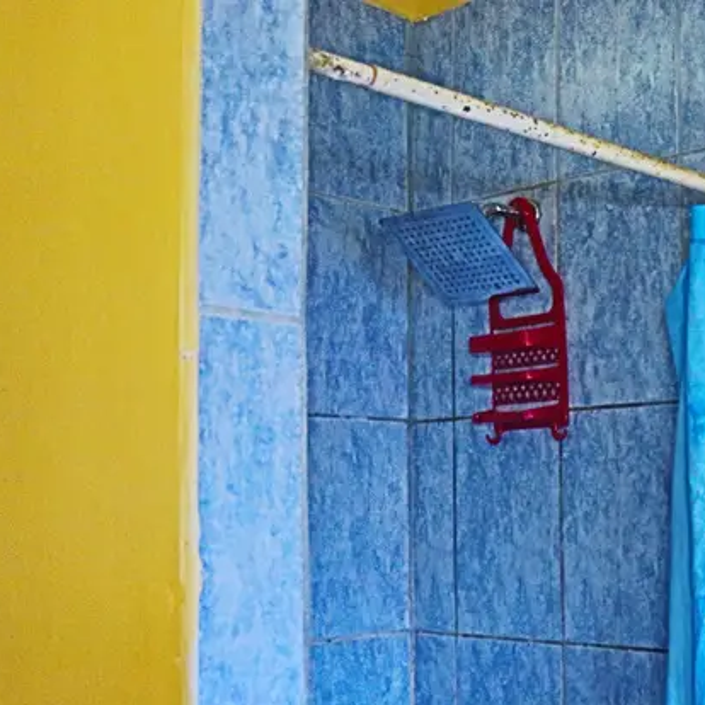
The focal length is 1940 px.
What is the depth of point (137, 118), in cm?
155.0
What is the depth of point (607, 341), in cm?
253.2
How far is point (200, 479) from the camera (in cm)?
151.5
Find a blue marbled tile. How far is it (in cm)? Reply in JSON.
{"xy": [251, 562], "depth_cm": 153.4}
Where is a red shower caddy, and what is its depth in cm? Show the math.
Pixel: (527, 348)
Edge pixels: (525, 428), (528, 200)
Size in pixels = sqrt((528 - 525)**2 + (428 - 200)**2) = 228 px
True size ~ 30.7 cm
Depth = focal length * true size / size in pixels = 1940 * 30.7 / 228 = 261.2 cm
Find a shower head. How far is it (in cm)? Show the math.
Pixel: (460, 254)
Edge pixels: (387, 218), (530, 292)
Size in pixels = sqrt((530 - 387)**2 + (292 - 218)**2) = 161 px
True size ~ 21.4 cm
Depth = focal length * true size / size in pixels = 1940 * 21.4 / 161 = 257.9 cm
